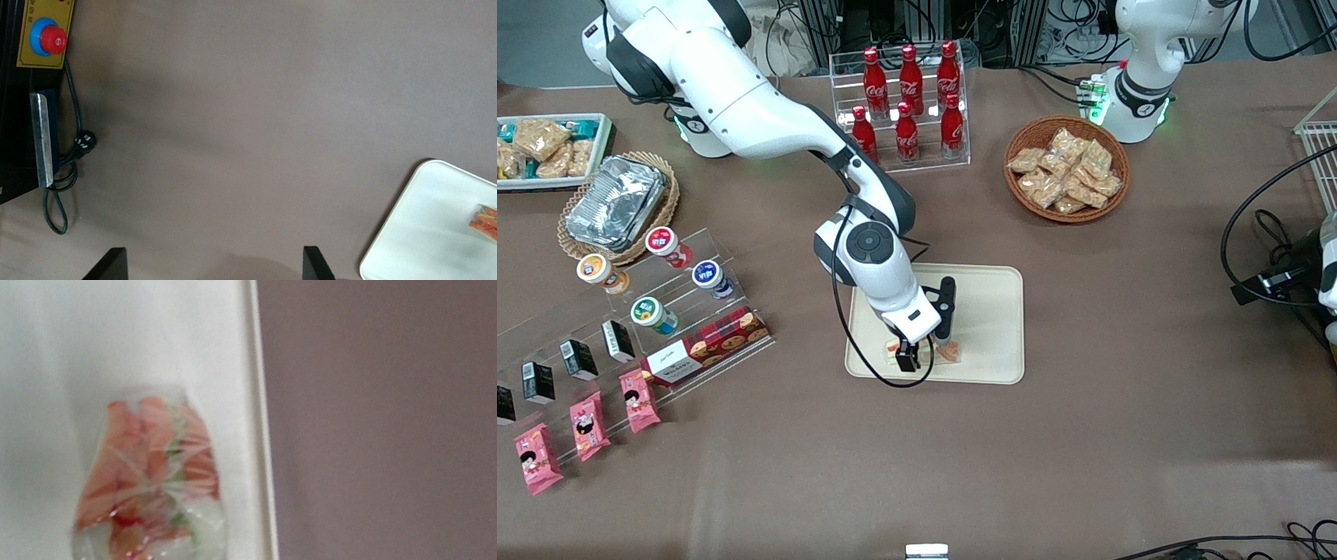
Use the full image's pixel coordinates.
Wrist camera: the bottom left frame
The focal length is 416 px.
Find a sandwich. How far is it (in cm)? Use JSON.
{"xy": [153, 531], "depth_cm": 17.5}
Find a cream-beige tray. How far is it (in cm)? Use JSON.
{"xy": [4, 294], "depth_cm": 22.0}
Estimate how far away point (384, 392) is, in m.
0.261
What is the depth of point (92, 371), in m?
0.226
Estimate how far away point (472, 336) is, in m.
0.276
